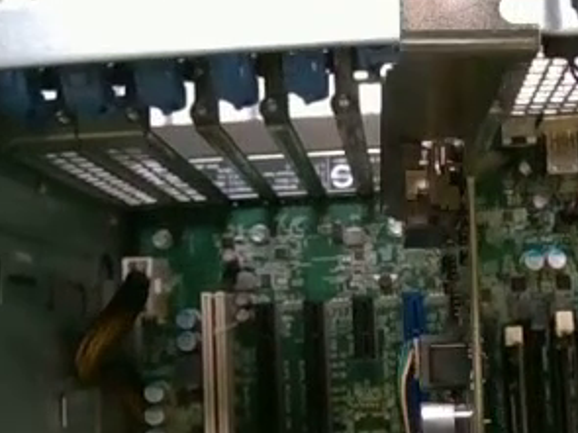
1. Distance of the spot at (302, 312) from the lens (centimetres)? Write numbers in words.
thirty-two centimetres
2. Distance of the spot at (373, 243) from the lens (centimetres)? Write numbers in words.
thirty-three centimetres
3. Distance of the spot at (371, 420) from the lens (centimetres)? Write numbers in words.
thirty-one centimetres
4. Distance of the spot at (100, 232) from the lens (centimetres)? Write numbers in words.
thirty-two centimetres
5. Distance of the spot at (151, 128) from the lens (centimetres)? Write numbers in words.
twenty-three centimetres
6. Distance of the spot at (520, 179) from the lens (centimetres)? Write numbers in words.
thirty-two centimetres
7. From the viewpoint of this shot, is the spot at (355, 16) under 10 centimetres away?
no
